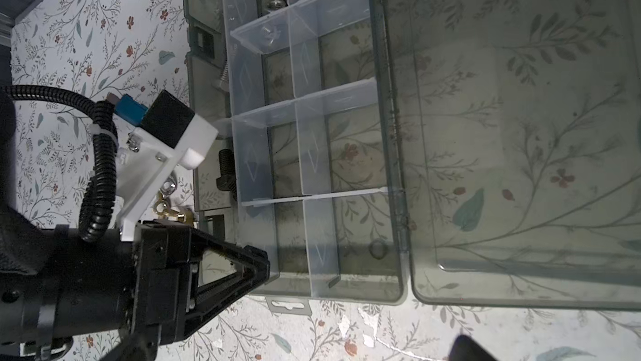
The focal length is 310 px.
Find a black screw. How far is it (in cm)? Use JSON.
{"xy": [225, 182], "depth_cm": 31.7}
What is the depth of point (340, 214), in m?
0.283
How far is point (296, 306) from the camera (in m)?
0.295
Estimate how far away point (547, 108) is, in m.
0.212
